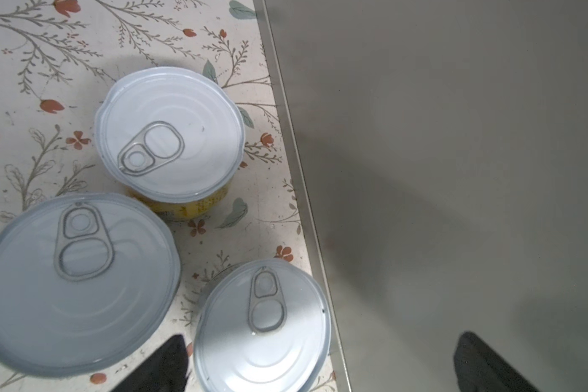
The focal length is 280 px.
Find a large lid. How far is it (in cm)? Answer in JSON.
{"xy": [263, 325], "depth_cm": 15.5}
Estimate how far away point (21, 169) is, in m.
0.17
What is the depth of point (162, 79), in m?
0.16
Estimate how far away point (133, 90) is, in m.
0.15
